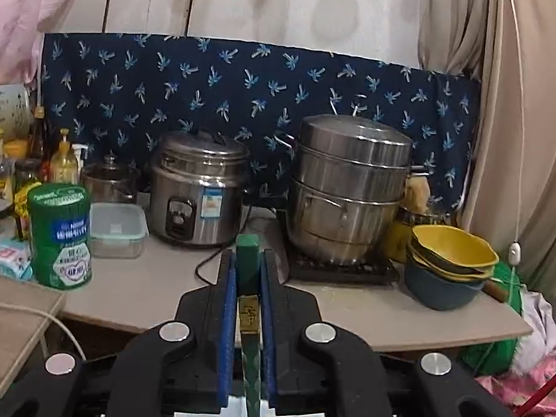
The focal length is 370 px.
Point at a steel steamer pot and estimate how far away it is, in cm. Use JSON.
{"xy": [349, 171], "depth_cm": 77.1}
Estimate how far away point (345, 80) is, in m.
1.089
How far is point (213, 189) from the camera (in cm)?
86.7
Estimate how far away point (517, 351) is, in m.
0.732
